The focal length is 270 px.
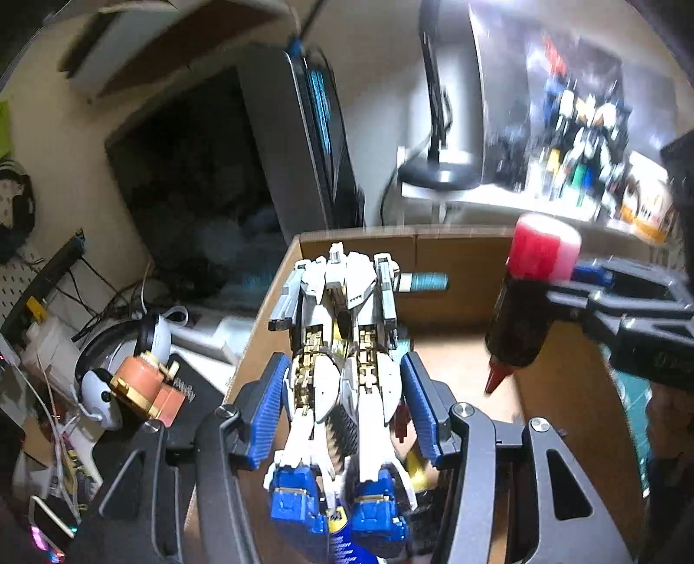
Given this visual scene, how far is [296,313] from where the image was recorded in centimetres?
12.1

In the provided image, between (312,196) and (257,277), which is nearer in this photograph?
(312,196)

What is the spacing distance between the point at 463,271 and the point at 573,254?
8.01 inches

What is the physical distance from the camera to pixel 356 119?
464 millimetres

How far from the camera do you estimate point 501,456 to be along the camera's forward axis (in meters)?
0.063

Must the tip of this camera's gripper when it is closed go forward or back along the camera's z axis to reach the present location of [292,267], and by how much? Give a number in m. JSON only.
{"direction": "forward", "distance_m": 0.144}

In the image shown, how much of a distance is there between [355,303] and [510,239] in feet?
0.787

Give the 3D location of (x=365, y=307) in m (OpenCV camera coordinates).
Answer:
(0.008, 0.007, 0.119)

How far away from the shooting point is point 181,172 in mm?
364

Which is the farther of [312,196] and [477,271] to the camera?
[312,196]

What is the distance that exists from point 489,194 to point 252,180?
14.75 inches

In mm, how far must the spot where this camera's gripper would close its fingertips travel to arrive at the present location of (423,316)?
245

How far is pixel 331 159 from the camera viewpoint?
1.215 feet

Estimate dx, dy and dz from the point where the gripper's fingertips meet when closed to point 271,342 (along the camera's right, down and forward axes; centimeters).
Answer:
(-6.3, 0.8, 8.9)

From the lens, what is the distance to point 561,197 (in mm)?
350

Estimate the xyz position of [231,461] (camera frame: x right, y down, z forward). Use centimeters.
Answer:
(-3.4, 5.1, 6.3)

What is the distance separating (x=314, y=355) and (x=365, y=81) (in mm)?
530

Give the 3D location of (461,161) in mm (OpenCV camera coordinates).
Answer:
(213, -240, 421)

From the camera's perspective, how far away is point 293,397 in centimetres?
9.7

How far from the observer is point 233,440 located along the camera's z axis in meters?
0.070

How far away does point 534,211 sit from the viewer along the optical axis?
0.343 metres

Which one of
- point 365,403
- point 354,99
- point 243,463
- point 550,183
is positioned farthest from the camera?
point 354,99

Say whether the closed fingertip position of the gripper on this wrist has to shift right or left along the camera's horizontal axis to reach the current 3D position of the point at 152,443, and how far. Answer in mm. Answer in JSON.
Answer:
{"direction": "left", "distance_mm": 58}

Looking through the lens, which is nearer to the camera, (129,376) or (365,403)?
(365,403)

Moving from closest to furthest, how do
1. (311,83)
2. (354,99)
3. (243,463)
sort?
(243,463) < (311,83) < (354,99)

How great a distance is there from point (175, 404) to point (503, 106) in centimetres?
69.7

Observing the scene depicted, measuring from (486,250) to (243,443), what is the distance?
0.295m
